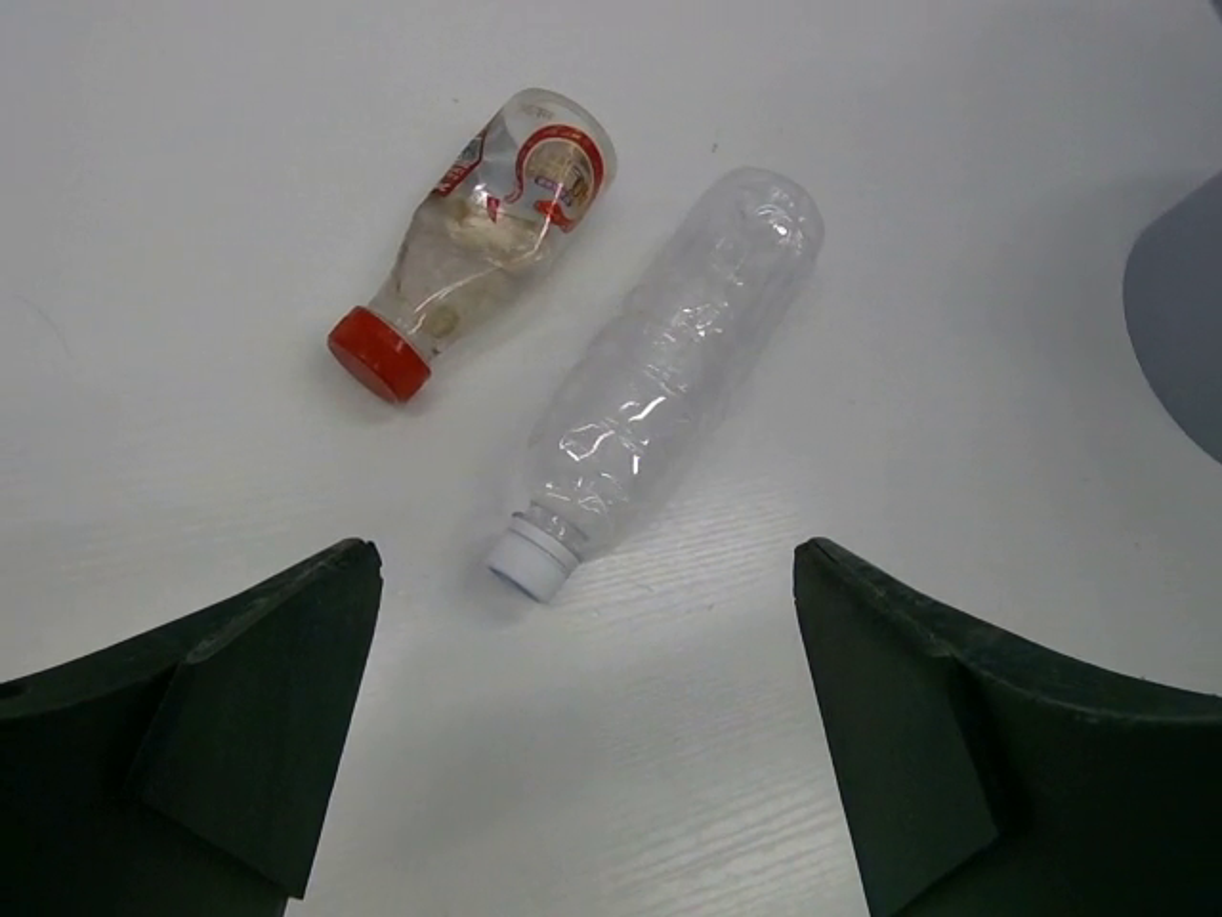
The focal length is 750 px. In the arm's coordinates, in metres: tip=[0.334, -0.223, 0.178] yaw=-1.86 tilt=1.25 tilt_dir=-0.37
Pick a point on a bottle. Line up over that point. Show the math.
Bottle: at (631, 411)
Spot straight below the gripper: (503, 646)
Offset right in the picture: about 0.045 m
Offset up in the picture: about 0.094 m
Picture right, in the arm's axes = (cos(yaw), sin(yaw)) = (cos(-1.86), sin(-1.86)) = (-0.285, -0.958)
Picture up, in the arm's axes = (-sin(yaw), cos(yaw)) = (0.958, -0.285)
Move = offset right * picture right + offset up * picture up = 0.045 * (-0.285, -0.958) + 0.094 * (0.958, -0.285) = (0.077, -0.070) m
New position = tip + move = (0.334, -0.223) + (0.077, -0.070) = (0.411, -0.293) m
Length of the move = sqrt(0.077^2 + (-0.070)^2) = 0.104 m
Lined up to begin with (within 0.02 m)? 0.104 >= 0.02, so no
